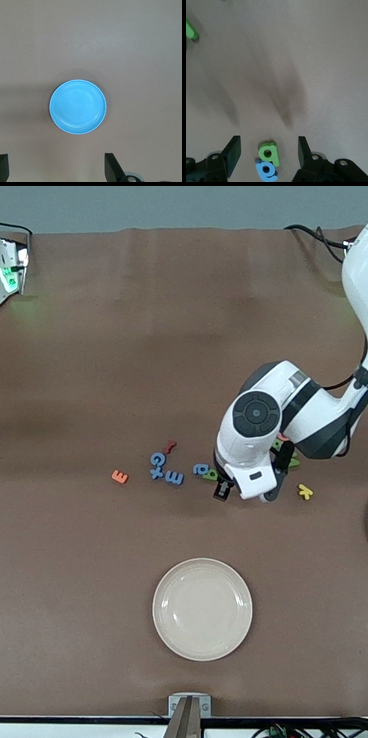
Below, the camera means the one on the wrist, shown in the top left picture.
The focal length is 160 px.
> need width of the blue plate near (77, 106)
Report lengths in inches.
7.8 inches
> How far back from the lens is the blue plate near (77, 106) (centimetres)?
58.5 centimetres
